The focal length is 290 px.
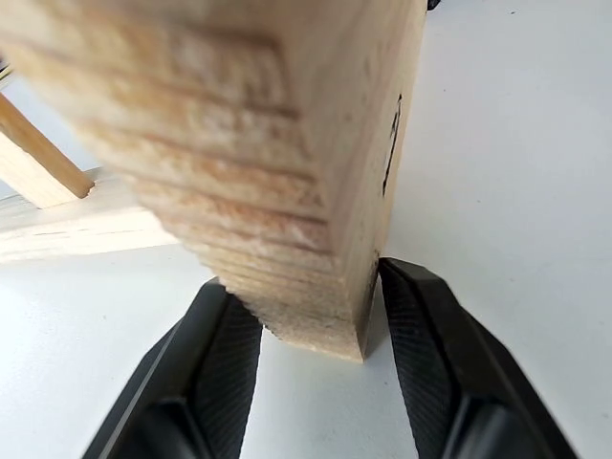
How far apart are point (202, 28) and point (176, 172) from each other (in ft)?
0.070

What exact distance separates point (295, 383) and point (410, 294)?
0.049 meters

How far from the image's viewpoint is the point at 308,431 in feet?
0.276

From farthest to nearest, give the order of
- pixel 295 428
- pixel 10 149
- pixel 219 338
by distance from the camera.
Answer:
pixel 10 149
pixel 295 428
pixel 219 338

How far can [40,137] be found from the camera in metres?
0.123

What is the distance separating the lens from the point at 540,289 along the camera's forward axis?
0.093 meters

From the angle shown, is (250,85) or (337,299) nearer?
(250,85)

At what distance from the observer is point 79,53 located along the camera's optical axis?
35 millimetres

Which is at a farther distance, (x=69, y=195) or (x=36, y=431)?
(x=69, y=195)

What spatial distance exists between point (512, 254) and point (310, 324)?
2.98 inches

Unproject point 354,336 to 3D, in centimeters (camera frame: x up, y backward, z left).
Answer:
(-2.3, -7.6, -1.0)

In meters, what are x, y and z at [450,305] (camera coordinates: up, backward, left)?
(-0.012, -0.064, -0.030)

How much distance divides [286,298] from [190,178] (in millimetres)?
33

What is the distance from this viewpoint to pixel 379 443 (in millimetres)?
79

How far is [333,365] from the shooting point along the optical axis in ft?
0.302

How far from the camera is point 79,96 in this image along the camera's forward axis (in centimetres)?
3.9

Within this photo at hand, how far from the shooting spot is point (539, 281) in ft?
0.310

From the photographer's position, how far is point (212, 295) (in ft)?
0.214

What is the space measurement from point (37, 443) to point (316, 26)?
0.151 meters

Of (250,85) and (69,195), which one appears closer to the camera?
(250,85)

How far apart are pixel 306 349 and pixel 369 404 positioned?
0.025 m

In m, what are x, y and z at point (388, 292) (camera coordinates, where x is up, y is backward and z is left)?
(-0.012, -0.080, -0.020)

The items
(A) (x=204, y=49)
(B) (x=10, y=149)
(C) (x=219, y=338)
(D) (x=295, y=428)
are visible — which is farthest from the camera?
(B) (x=10, y=149)
